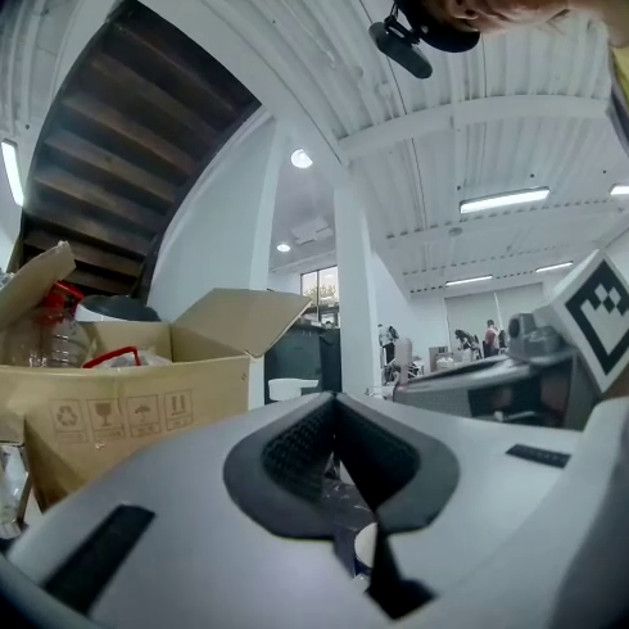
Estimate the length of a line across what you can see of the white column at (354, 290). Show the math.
Physical size ≈ 26.4 cm
Opposite edges: (339, 291), (374, 290)
Size in the image = √((374 - 339)² + (291 - 290)²) = 35 px
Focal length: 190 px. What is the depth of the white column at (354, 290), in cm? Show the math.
Depth = focal length × physical size / size in the image = 190 × 26.4 / 35 = 143.3 cm
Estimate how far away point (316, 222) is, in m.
5.408
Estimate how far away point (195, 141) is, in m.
1.000
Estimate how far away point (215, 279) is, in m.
0.888
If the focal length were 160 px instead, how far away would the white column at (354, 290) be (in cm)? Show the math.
Depth = focal length × physical size / size in the image = 160 × 26.4 / 35 = 120.7 cm
